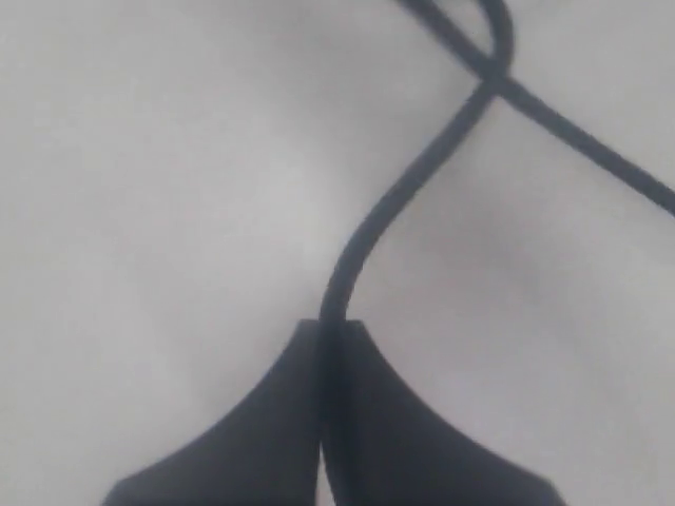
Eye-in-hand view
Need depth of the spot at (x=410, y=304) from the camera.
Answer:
0.180 meters.
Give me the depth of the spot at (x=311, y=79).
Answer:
0.183 meters.
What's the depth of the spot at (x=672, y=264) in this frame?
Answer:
0.171 meters.
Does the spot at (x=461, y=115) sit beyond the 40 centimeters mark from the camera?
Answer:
No.
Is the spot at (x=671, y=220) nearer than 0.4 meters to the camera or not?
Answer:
Yes.
